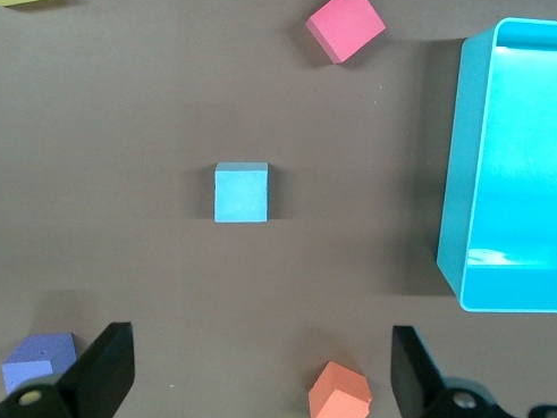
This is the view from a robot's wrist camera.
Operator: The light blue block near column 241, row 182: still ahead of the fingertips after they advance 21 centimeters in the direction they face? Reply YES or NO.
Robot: YES
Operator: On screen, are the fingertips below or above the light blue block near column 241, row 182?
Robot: below
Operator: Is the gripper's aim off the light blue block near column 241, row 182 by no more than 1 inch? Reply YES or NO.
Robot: NO
